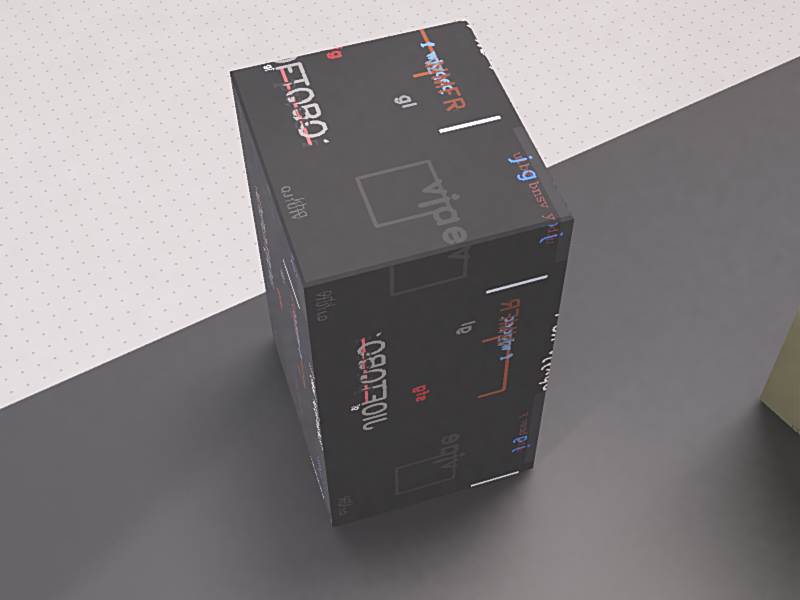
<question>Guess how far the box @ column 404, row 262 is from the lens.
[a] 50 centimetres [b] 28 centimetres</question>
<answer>[b]</answer>
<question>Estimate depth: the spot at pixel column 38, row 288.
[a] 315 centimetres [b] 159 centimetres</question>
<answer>[b]</answer>
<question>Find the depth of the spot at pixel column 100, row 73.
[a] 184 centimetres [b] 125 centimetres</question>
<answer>[a]</answer>
